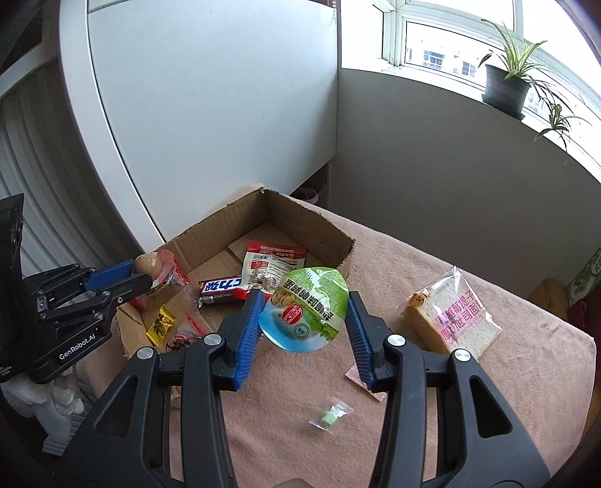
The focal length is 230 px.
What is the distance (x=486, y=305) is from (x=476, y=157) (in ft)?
1.547

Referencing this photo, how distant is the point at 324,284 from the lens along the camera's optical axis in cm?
11.0

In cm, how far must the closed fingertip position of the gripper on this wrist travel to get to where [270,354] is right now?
12.9

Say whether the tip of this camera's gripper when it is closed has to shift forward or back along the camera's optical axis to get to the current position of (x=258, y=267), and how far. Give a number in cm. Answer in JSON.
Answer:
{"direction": "forward", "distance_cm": 14.0}

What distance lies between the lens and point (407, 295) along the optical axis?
10.25 inches

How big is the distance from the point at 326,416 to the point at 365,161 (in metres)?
0.716

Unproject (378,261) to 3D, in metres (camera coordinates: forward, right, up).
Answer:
(0.298, 0.103, -0.033)

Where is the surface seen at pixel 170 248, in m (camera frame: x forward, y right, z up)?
(0.256, -0.164, -0.015)

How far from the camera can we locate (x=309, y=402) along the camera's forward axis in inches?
7.17

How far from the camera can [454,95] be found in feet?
1.383

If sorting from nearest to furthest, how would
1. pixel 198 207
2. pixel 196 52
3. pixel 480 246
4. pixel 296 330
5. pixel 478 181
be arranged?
1. pixel 296 330
2. pixel 196 52
3. pixel 198 207
4. pixel 478 181
5. pixel 480 246

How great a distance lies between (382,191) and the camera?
0.752 m

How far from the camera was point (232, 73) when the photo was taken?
304 millimetres

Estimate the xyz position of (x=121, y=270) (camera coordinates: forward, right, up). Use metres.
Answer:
(0.163, -0.165, -0.030)

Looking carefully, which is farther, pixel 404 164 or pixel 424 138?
pixel 404 164

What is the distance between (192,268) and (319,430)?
0.836 feet

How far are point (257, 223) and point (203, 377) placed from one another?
29.7 cm

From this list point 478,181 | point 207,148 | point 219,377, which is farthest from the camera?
point 478,181

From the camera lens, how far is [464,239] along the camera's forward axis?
2.164 ft

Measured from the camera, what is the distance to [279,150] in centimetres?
50.8

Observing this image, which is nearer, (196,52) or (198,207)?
(196,52)

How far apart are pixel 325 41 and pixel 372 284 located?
60.6 cm

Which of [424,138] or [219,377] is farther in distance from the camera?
[424,138]

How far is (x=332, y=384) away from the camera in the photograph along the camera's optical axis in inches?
7.69

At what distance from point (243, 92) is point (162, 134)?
17.3 cm

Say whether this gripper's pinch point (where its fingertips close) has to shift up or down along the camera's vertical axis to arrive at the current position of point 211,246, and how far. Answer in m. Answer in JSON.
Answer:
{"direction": "up", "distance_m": 0.024}

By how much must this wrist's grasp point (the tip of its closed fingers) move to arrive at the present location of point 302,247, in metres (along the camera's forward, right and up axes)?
(0.185, 0.001, 0.022)
